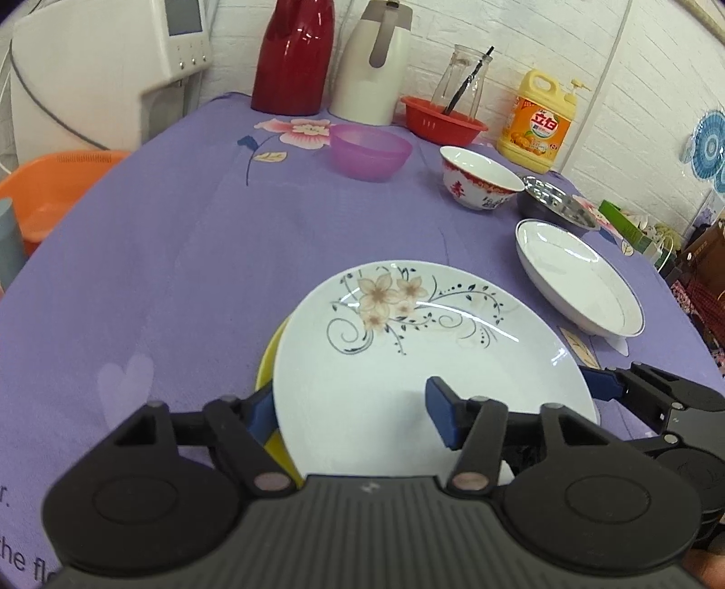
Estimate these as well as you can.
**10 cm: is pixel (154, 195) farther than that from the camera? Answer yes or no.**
yes

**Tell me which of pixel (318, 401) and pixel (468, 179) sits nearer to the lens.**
pixel (318, 401)

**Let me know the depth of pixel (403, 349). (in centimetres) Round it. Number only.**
19

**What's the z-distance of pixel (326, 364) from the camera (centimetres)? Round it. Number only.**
16

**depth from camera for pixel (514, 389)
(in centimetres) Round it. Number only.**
18

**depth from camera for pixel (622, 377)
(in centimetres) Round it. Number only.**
16

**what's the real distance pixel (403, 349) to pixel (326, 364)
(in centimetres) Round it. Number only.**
5

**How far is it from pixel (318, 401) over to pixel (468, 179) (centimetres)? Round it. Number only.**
30

